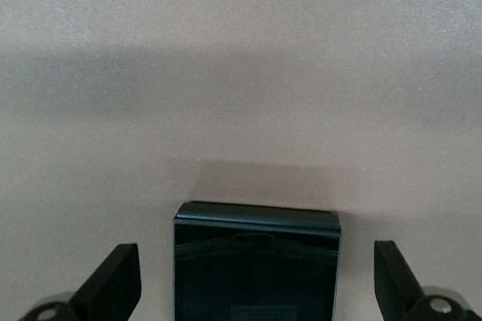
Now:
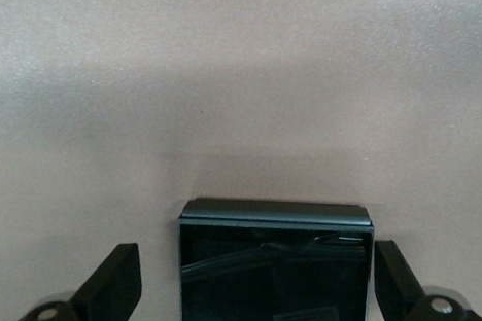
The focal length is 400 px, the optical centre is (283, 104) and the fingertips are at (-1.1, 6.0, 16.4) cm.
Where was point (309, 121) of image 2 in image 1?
[320, 128]
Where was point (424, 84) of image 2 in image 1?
[426, 113]
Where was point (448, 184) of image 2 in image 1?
[432, 202]
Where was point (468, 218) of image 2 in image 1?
[444, 234]
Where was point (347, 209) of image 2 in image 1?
[326, 216]
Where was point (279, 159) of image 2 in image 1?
[273, 169]
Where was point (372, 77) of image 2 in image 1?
[382, 99]
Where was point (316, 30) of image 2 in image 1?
[341, 50]
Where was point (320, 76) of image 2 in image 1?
[337, 90]
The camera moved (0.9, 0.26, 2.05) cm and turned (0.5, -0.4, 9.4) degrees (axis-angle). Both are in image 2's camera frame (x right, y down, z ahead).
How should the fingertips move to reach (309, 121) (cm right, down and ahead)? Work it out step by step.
Match in image 1: (320, 128)
Lens distortion: small
Corrected for the turn = (320, 128) rotated by (-0.5, 0.4, -9.4) degrees = (327, 125)
Disparity in x = 327 - 309 = 18 px
Pixels from centre = 327 - 283 = 44 px
Depth = (focal length * move right - pixels from centre * move ahead) / disparity = (400 * 0.9 - 44 * 2.05) / 18 = (360 - 90.2) / 18 = 269.8 / 18 = 15.0 cm
Right of the camera = (x - centre x) * depth / focal length = (309 - 283) * 15.0 / 400 = 1.0 cm
Down from the camera = (y - centre y) * depth / focal length = (121 - 104) * 15.0 / 400 = 0.6 cm
Offset = (right, down, depth) - fingertips = (1.0, 0.6, 15.0) - (-1.1, 6.0, 16.4) = (2.1, -5.4, -1.4) cm
Would closing now pinch that exact spot? no
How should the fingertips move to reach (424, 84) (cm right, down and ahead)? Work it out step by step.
Match in image 1: (426, 113)
Lens distortion: small
Corrected for the turn = (426, 113) rotated by (-0.5, 0.4, -9.4) degrees = (429, 93)
Disparity in y = 93 - 84 = 9 px, too small to triangulate
Depth ≈ 14.8 cm
Right of the camera = (x - centre x) * depth / focal length = (424 - 283) * 14.8 / 400 = 5.2 cm
Down from the camera = (y - centre y) * depth / focal length = (84 - 104) * 14.8 / 400 = -0.7 cm
Offset = (right, down, depth) - fingertips = (5.2, -0.7, 14.8) - (-1.1, 6.0, 16.4) = (6.3, -6.7, -1.6) cm
Would closing now pinch that exact spot? no
